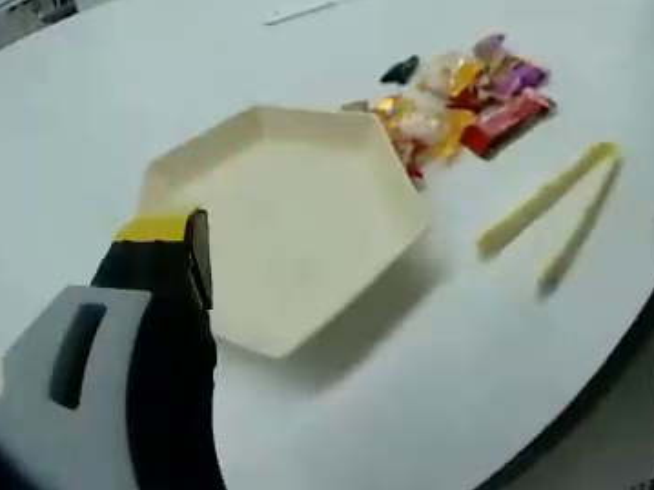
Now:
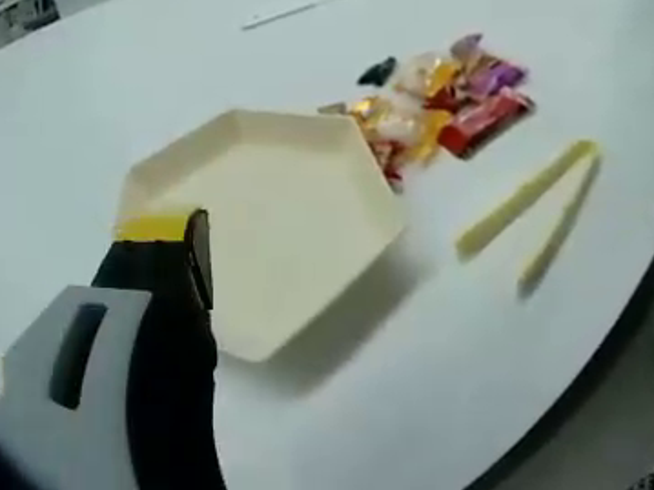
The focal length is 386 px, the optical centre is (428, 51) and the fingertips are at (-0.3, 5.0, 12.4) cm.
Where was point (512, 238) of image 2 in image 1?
[532, 238]
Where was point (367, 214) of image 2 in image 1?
[387, 213]
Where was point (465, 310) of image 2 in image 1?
[484, 310]
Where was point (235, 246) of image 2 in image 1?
[256, 243]
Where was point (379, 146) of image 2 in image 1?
[402, 144]
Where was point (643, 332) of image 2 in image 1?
out of view
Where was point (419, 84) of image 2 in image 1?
[443, 84]
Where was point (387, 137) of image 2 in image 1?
[409, 135]
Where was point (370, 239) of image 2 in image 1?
[391, 240]
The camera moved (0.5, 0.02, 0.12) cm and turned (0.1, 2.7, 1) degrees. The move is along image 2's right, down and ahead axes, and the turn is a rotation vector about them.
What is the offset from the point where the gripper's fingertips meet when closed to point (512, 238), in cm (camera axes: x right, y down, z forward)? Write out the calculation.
Same point in image 1: (532, 238)
Lens distortion: too large to triangulate
Depth ≈ 22.8 cm
Right of the camera ≈ 5.5 cm
Down from the camera ≈ 12.2 cm
From the fingertips = (right, down, depth) - fingertips = (5.5, 12.2, 22.8) - (-0.3, 5.0, 12.4) = (5.8, 7.2, 10.4) cm
Between the fingers? no
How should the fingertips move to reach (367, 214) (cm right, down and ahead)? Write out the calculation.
Same point in image 1: (387, 213)
Lens distortion: small
With the camera's turn undone = (387, 213) rotated by (-0.1, -2.7, -1) degrees = (371, 216)
Shift in x = 371 - 367 = 4 px, too small to triangulate
Depth ≈ 24.3 cm
Right of the camera ≈ -4.2 cm
Down from the camera ≈ 11.0 cm
From the fingertips = (right, down, depth) - fingertips = (-4.2, 11.0, 24.3) - (-0.3, 5.0, 12.4) = (-3.9, 6.0, 11.9) cm
Between the fingers? no
